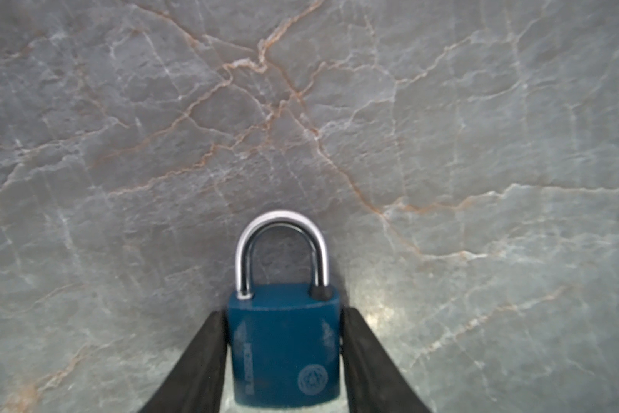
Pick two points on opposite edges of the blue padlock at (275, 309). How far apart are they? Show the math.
Real span ≈ 3.7 cm
Opposite edges: (227, 309), (340, 309)
Span in pixels = 340 - 227 = 113 px
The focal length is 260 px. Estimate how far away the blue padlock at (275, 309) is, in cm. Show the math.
Distance from the camera = focal length * real span / span in pixels = 260 * 3.7 / 113 = 8.5 cm
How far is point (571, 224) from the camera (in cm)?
9.5
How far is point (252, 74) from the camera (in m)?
0.088
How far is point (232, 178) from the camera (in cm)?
9.2
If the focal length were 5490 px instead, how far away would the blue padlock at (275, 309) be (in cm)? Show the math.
Distance from the camera = focal length * real span / span in pixels = 5490 * 3.7 / 113 = 179.8 cm
